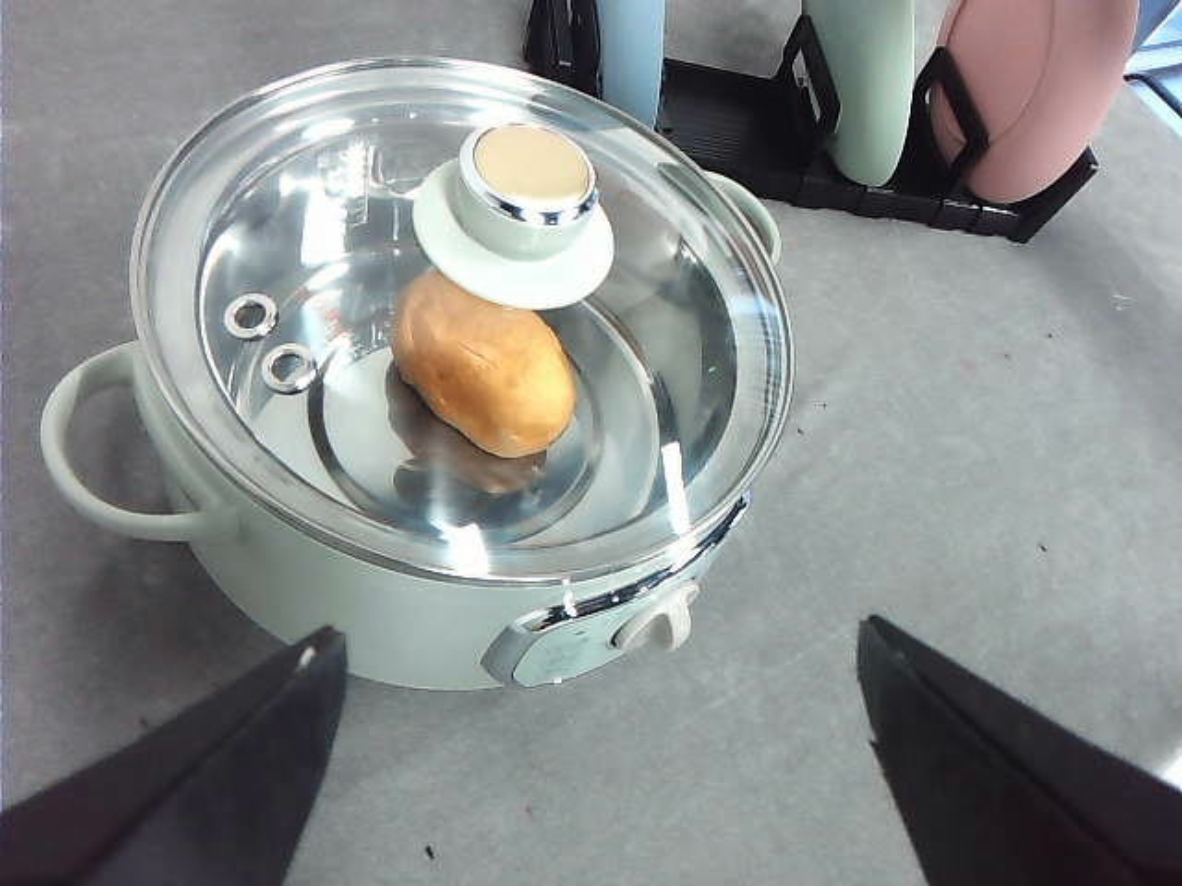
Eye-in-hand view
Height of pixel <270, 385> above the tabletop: 0.06m
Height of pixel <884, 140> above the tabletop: 0.07m
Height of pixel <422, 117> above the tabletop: 0.13m
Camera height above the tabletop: 0.38m
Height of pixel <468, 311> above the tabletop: 0.11m
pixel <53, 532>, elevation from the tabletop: 0.00m
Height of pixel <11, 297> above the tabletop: 0.00m
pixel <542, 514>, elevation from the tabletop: 0.03m
